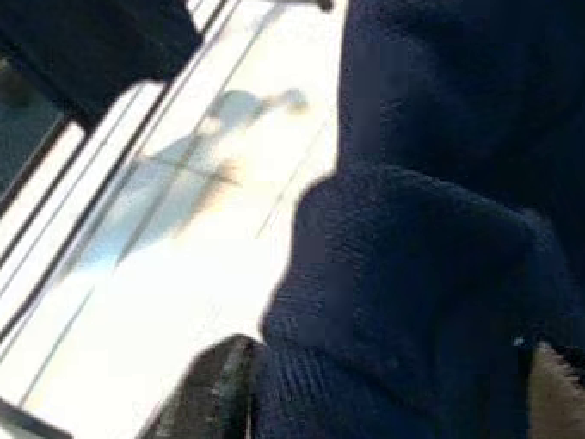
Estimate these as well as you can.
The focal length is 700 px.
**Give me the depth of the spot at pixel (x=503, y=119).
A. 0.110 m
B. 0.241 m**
A

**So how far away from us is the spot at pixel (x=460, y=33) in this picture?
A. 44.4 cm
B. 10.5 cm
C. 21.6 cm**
B

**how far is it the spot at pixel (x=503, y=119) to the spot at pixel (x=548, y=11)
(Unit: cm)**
1.8 cm

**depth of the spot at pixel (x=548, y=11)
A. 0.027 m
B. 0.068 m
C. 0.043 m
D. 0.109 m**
D

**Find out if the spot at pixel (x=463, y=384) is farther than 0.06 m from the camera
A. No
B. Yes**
B

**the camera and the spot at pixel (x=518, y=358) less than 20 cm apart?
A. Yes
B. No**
A

